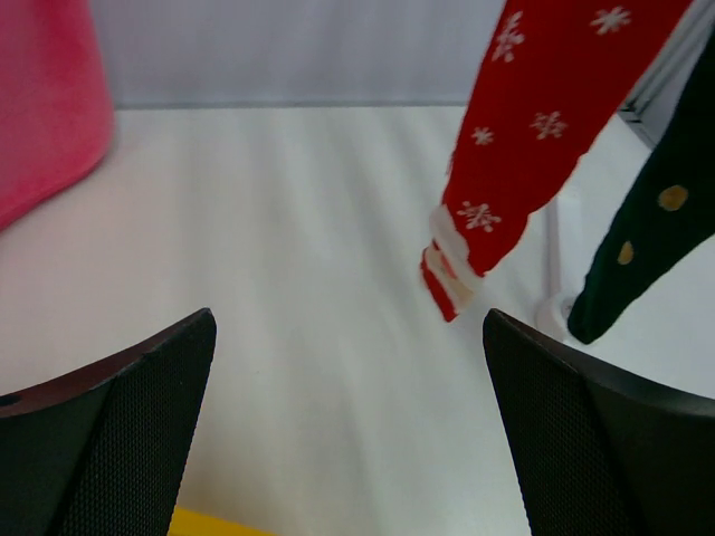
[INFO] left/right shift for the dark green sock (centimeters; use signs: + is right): 19.5
